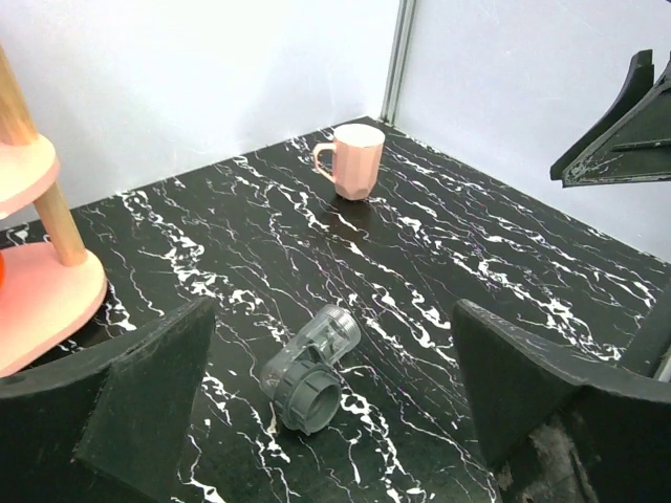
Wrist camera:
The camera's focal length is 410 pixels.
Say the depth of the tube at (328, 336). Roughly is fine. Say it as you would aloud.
Forty-four centimetres
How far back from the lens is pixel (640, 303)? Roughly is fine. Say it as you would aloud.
Fifty-nine centimetres
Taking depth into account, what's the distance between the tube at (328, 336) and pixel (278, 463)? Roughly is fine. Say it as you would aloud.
Thirteen centimetres
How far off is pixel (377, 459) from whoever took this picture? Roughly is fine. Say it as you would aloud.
Thirty-nine centimetres
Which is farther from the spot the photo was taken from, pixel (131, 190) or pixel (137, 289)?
Pixel (131, 190)
